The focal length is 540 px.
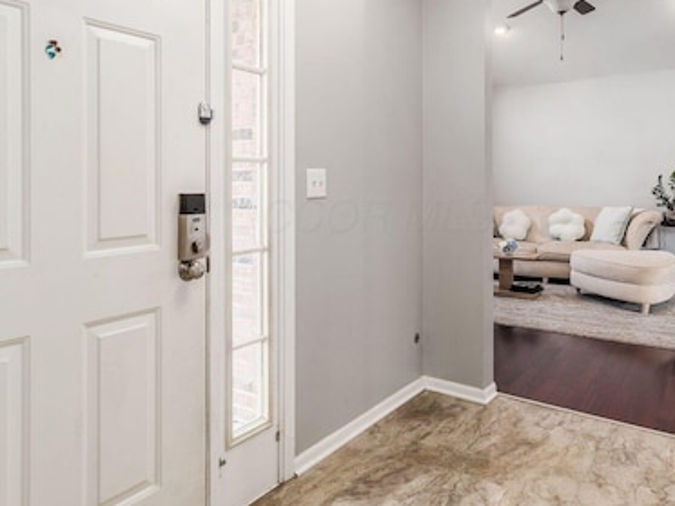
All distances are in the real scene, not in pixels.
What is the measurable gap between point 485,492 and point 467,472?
0.49 ft

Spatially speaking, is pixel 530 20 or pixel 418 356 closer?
pixel 418 356

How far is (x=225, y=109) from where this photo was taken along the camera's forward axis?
1810mm

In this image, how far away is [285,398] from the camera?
7.05 feet

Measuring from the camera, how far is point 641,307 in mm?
4613

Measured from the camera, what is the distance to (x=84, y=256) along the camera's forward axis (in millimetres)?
1492

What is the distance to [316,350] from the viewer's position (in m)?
2.31

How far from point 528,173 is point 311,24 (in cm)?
583

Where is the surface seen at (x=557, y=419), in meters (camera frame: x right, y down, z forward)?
(1.08, 0.81, 2.61)

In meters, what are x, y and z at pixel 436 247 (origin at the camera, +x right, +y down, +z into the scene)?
(0.54, -0.03, 2.90)

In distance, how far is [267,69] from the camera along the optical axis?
1.97 metres

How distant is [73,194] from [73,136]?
0.15 m

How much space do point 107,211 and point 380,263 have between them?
1.39 meters

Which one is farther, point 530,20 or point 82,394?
point 530,20

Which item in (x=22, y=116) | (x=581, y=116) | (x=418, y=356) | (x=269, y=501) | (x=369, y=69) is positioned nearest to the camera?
(x=22, y=116)

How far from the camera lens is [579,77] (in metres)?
6.62

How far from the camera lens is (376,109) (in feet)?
8.25

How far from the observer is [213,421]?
6.10 feet

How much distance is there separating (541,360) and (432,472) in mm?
1604

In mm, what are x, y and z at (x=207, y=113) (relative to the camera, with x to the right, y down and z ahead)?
(-410, -451, 1736)

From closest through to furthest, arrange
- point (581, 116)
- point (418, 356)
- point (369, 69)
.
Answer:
point (369, 69), point (418, 356), point (581, 116)

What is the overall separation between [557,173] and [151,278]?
21.3 feet
